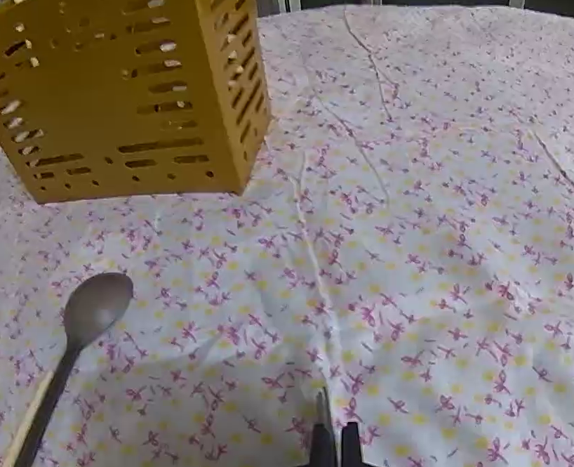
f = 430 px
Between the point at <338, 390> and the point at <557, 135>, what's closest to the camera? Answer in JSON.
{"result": "point at <338, 390>"}
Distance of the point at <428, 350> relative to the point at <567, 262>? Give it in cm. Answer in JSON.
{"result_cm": 8.2}
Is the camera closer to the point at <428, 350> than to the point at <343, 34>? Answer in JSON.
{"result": true}
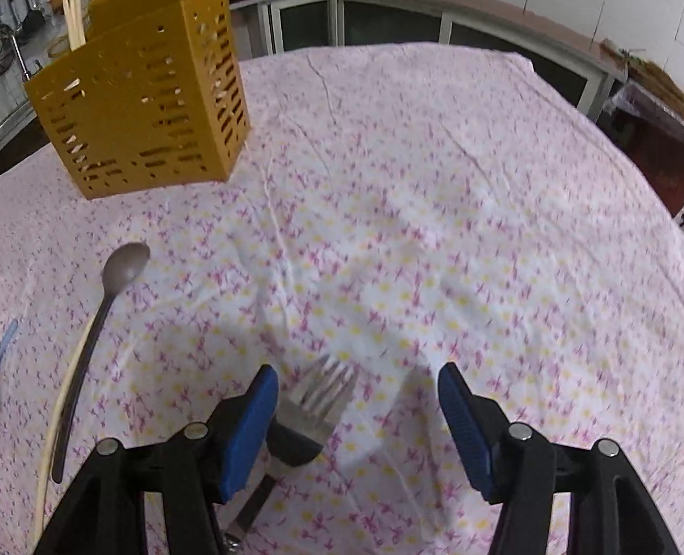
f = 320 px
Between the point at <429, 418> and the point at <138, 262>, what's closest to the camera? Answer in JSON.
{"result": "point at <429, 418>"}
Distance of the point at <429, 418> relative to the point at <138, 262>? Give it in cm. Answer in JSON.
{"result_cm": 18.7}
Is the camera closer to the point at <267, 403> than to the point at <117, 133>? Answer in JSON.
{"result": true}
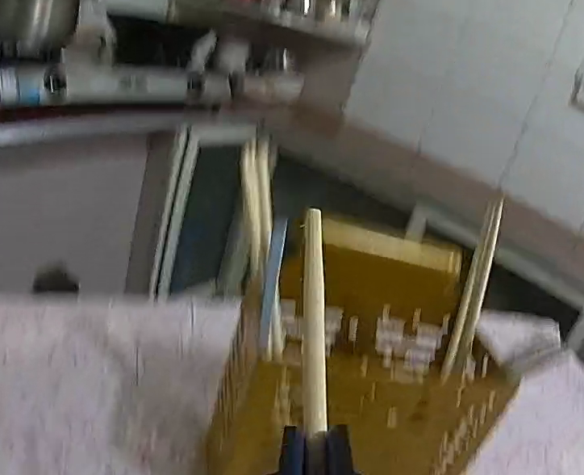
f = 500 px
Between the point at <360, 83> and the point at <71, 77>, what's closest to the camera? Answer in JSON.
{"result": "point at <71, 77>"}
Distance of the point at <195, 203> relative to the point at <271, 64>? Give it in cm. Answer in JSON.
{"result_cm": 79.3}
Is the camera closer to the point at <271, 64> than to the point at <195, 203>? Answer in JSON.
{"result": false}
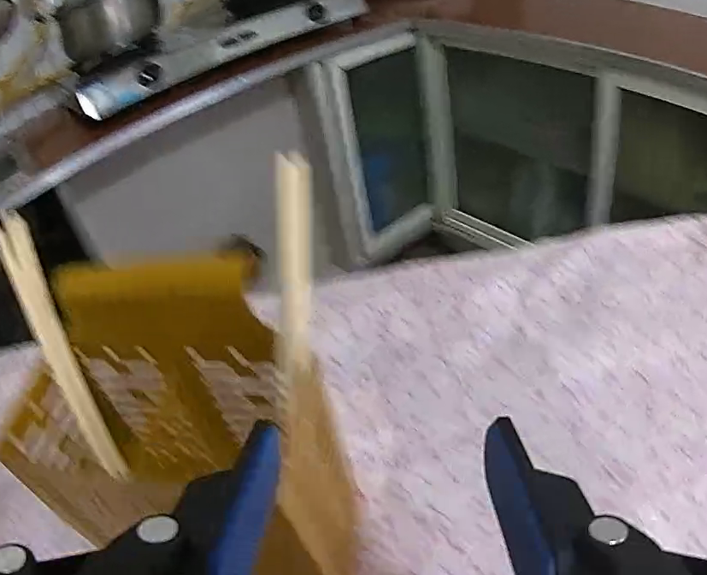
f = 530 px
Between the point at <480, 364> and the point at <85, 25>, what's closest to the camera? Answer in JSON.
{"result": "point at <480, 364>"}
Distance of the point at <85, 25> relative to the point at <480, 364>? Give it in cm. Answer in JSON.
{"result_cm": 105.8}
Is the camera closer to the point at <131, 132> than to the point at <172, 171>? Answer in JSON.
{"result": true}
